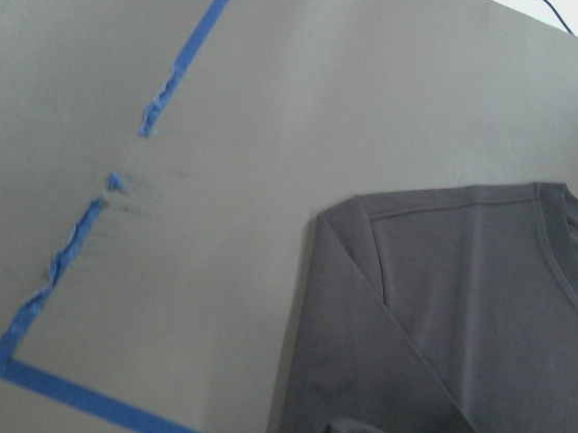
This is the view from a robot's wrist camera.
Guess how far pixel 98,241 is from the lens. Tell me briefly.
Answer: It's about 27.0 cm away.
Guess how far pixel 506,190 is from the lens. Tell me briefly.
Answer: It's about 33.5 cm away.
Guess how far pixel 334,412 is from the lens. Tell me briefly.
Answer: It's about 25.2 cm away.
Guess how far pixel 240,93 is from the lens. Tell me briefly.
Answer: It's about 33.0 cm away.
